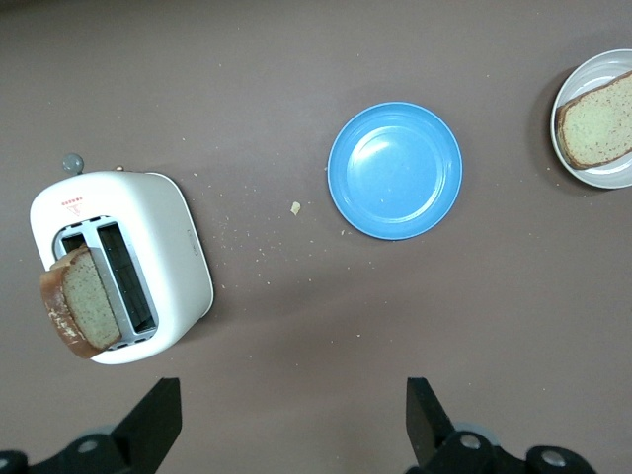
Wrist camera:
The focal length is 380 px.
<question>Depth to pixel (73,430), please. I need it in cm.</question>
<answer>62.1 centimeters</answer>
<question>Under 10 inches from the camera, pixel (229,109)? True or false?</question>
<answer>false</answer>
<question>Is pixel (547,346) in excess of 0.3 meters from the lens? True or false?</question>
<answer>true</answer>
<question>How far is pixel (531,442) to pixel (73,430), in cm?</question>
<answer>76.4 centimeters</answer>
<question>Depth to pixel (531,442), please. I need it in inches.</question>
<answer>25.3 inches</answer>
